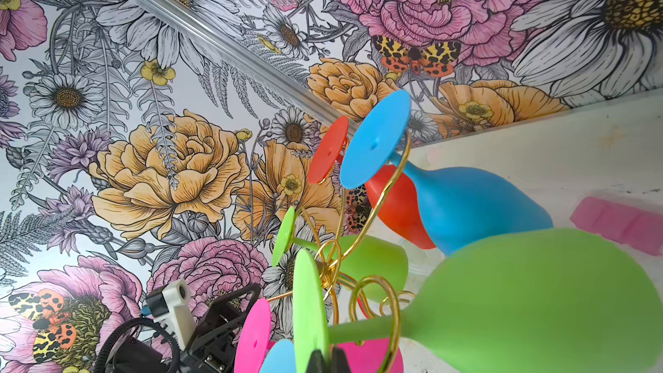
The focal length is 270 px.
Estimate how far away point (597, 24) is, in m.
0.326
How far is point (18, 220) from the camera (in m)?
0.576
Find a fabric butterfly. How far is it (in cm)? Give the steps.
Pixel: (40, 307)
Opposite edges: (32, 292), (58, 349)
Size in the image = √((58 - 32)² + (349 - 292)²) = 63 px
Actual size ≈ 13.4 cm
Depth = focal length × actual size / size in the image = 270 × 13.4 / 63 = 57.4 cm
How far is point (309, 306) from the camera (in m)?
0.112
